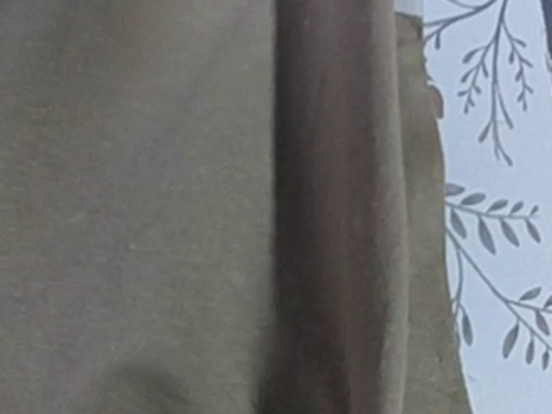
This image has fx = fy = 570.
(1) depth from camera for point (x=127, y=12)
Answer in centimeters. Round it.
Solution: 12 centimeters.
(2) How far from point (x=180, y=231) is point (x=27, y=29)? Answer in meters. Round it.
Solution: 0.06 meters.
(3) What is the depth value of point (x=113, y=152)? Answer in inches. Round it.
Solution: 4 inches.
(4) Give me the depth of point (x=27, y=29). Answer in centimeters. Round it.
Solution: 11 centimeters.
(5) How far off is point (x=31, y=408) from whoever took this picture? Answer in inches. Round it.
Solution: 4 inches.
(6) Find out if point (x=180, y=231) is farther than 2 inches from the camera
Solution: Yes.
